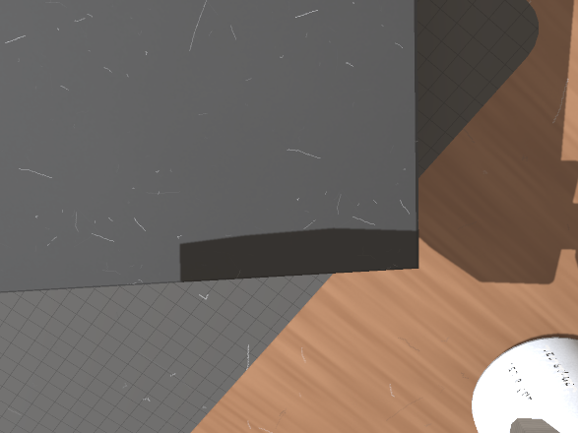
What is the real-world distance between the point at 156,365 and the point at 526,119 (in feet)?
0.622

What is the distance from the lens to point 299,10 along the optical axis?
0.405ft

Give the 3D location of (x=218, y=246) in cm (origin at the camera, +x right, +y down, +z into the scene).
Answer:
(-1.7, 0.7, 14.4)

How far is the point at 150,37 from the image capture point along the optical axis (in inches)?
4.97

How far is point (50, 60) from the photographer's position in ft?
0.422

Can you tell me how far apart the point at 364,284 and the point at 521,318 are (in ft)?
0.228

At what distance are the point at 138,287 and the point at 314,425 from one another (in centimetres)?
10.6

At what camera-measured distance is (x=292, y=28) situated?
4.91 inches

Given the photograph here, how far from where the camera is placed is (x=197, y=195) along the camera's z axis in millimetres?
139

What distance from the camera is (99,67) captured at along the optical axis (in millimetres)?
129

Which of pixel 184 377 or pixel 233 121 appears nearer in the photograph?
pixel 233 121

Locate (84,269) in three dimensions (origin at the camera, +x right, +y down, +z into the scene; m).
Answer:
(-0.051, 0.013, 0.147)

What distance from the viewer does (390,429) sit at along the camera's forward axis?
27.9 cm

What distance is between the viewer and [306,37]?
0.125m

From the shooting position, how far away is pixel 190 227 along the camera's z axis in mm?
142

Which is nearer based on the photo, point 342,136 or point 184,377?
point 342,136

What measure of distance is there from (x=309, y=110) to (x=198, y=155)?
0.090 ft

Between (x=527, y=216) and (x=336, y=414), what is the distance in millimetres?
125

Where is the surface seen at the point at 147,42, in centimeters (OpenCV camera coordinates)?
(-3.1, -3.7, 12.7)

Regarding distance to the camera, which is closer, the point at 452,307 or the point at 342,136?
the point at 342,136

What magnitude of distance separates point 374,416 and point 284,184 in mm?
177
